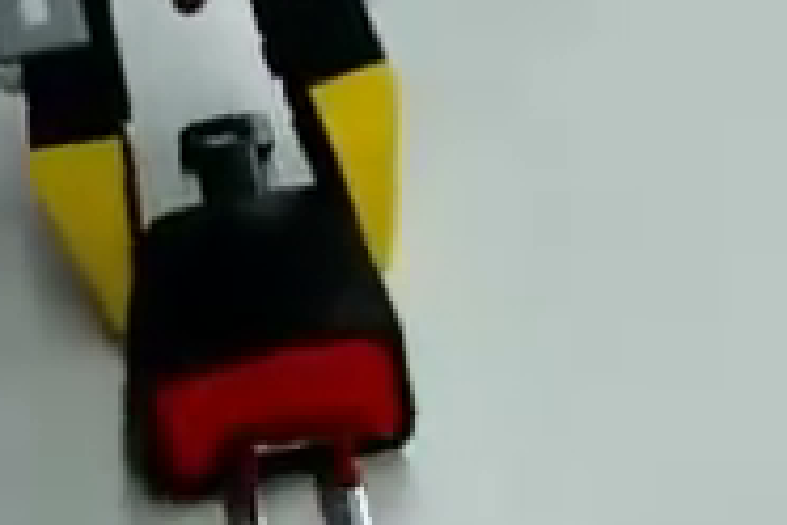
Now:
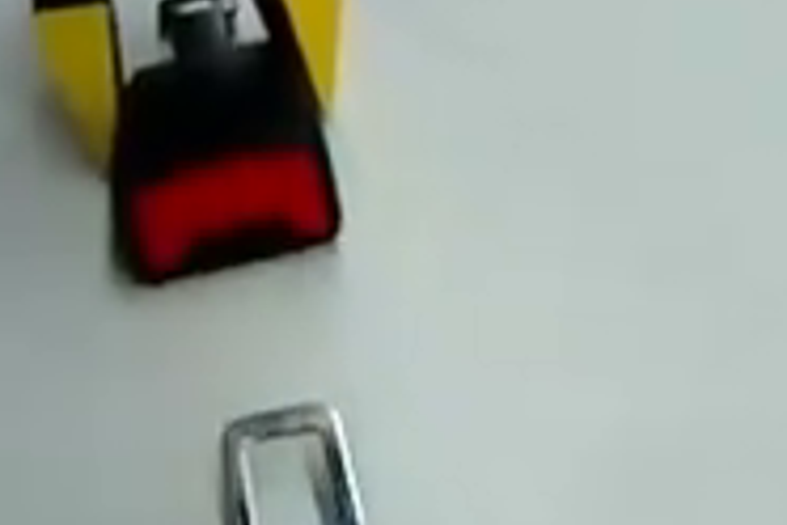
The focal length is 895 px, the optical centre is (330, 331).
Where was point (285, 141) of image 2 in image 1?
[338, 325]
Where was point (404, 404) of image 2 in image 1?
out of view
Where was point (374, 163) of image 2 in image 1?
[438, 348]
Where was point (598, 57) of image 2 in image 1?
[694, 213]
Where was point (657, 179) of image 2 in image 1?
[769, 382]
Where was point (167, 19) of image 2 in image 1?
[191, 153]
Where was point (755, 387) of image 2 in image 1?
out of view
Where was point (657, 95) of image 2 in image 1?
[764, 266]
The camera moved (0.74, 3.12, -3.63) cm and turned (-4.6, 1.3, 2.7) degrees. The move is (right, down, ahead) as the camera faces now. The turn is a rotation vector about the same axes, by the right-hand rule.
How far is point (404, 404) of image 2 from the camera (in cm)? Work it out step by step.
Same point in image 1: out of view, so can't triangulate
Depth by eye ≈ 17.4 cm
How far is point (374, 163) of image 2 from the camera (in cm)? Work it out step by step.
Same point in image 1: (438, 348)
Lens distortion: small
With the camera's turn undone = (438, 348) rotated by (4.6, -1.3, -2.7) degrees = (417, 272)
Parallax in y = 272 − 163 = 109 px
Pixels from centre = 272 − 331 = -59 px
Depth = (focal length × move down − pixels from centre × move ahead) / parallax = (895 × 3.12 − (-59) × (-3.63)) / 109 = (2792.4 − 214.17) / 109 = 2578.23 / 109 = 23.7 cm
